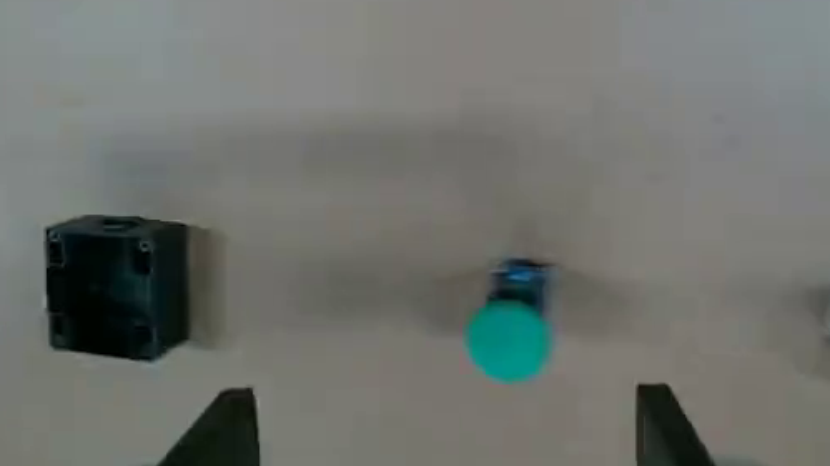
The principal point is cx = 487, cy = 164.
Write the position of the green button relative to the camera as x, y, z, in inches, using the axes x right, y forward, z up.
0.4, 11.5, -3.1
